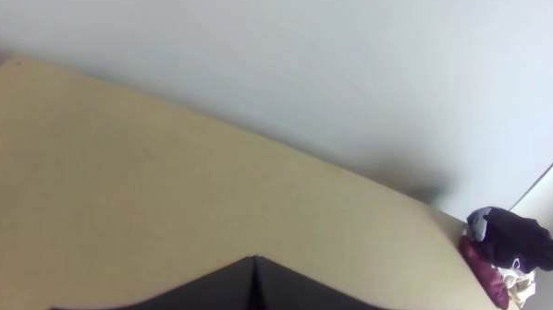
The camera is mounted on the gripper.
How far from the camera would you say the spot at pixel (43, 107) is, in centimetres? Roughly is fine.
33 centimetres or so.

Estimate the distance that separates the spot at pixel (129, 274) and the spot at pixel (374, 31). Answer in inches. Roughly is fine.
It comes to 22 inches.

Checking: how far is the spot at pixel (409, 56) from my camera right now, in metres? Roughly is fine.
It's 0.60 metres away.

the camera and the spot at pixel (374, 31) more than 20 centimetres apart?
Yes.

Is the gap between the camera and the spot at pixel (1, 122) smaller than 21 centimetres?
No.

